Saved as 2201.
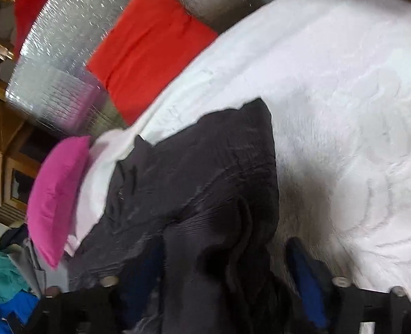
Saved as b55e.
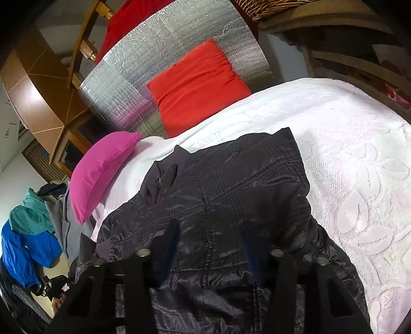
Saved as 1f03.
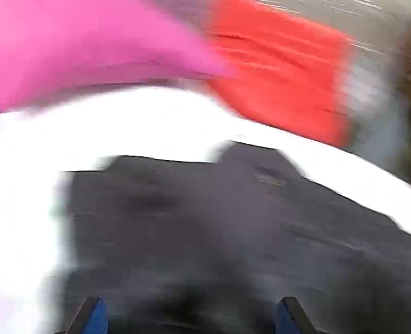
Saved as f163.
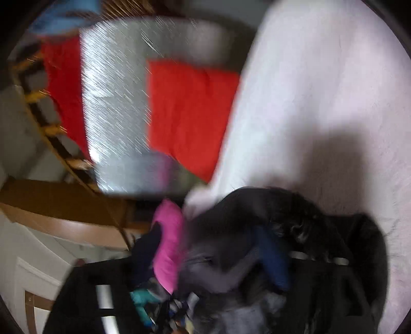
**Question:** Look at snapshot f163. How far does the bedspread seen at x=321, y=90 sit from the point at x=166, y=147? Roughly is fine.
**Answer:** I get 60cm.

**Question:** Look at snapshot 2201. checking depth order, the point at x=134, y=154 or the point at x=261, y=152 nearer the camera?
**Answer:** I'd say the point at x=261, y=152.

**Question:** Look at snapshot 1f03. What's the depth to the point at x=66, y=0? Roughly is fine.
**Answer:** I'd say 39cm.

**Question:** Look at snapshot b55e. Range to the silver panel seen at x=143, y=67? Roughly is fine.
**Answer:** About 60cm from the camera.

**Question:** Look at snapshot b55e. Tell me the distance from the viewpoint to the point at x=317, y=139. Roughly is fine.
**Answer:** The camera is 21cm from the point at x=317, y=139.

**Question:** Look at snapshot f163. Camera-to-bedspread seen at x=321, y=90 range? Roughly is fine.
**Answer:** Approximately 12cm.

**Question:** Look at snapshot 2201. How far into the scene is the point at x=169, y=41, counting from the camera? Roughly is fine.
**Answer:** The point at x=169, y=41 sits about 52cm away.

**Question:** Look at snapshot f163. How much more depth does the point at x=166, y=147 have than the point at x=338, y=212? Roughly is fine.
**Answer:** My estimate is 53cm.

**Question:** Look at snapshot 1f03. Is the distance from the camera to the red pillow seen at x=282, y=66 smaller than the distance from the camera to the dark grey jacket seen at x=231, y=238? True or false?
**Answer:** false

